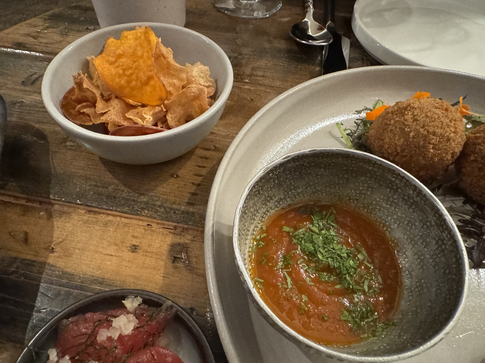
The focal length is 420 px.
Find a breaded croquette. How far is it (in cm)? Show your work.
Pixel: (418, 136)
Edge pixels: (368, 132), (464, 139)
Apparent span = √((464 − 368)² + (139 − 132)²) = 96 px
Real span ≈ 6.0 cm
Depth = focal length × real span / apparent span = 420 × 6.0 / 96 = 26.2 cm
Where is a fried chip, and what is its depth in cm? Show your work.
Pixel: (132, 67)
Edge pixels: (121, 33), (146, 104)
Apparent span = √((146 − 121)² + (104 − 33)²) = 75 px
Real span ≈ 4.9 cm
Depth = focal length × real span / apparent span = 420 × 4.9 / 75 = 27.4 cm
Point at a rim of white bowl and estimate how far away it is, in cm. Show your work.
Pixel: (131, 138)
Edge pixels: (41, 92), (232, 83)
Apparent span = √((232 − 41)² + (92 − 83)²) = 191 px
Real span ≈ 11.5 cm
Depth = focal length × real span / apparent span = 420 × 11.5 / 191 = 25.3 cm
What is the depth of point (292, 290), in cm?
21.7
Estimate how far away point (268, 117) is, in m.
0.288
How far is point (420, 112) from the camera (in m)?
0.260
